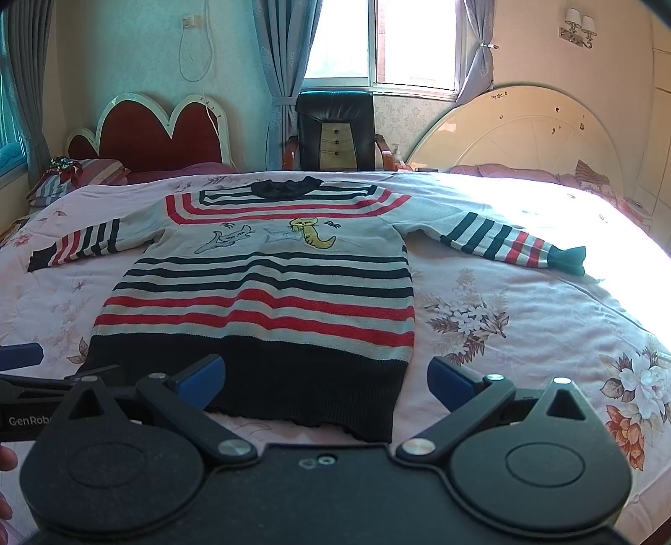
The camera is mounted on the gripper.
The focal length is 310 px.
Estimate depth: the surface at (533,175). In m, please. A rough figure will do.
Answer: roughly 1.68 m
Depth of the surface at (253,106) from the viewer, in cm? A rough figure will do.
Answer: roughly 169 cm
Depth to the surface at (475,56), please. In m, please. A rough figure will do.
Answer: roughly 1.35 m
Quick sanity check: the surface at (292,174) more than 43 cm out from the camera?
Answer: yep
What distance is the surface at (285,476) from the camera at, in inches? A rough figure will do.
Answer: roughly 2 in
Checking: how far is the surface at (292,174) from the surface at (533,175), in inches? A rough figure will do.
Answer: roughly 71 in
